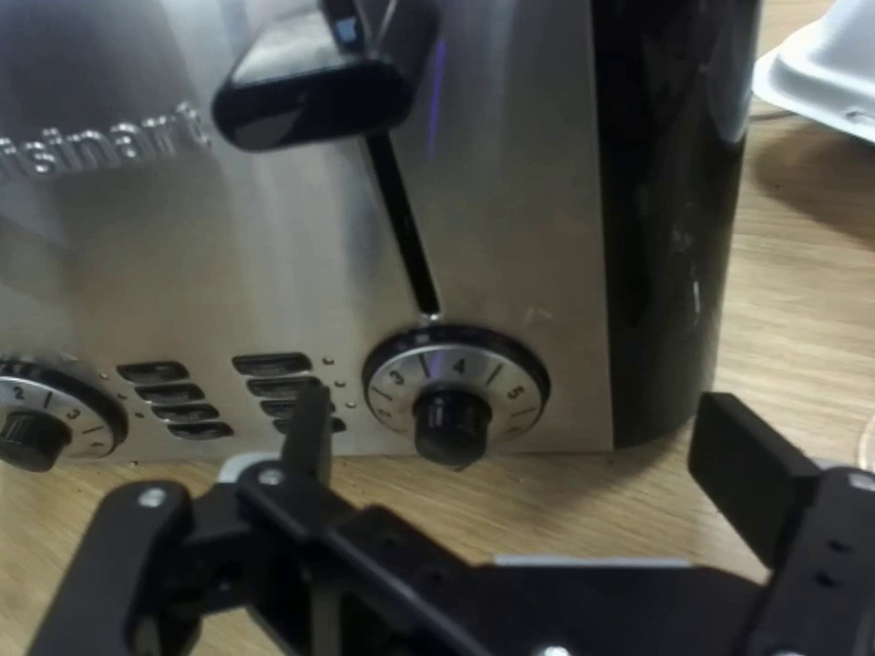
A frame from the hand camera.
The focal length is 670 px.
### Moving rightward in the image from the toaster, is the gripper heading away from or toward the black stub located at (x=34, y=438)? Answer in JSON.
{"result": "away from"}

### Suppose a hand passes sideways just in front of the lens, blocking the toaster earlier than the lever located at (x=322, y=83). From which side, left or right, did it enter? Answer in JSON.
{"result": "left"}

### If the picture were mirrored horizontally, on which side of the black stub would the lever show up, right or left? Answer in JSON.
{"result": "left"}

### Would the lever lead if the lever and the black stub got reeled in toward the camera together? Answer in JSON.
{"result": "yes"}

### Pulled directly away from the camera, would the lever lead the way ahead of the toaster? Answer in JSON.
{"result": "no"}

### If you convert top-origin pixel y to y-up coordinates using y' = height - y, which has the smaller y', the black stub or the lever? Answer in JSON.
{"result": "the black stub"}

